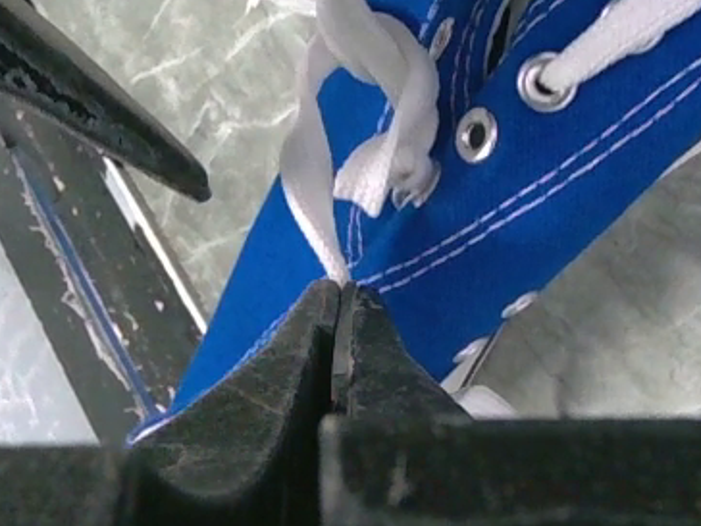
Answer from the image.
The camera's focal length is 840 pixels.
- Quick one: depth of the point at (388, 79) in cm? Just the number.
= 14.7
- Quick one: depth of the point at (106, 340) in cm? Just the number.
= 37.1
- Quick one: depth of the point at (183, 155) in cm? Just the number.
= 13.6
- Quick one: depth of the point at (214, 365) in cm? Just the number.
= 21.9
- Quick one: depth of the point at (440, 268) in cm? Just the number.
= 15.2
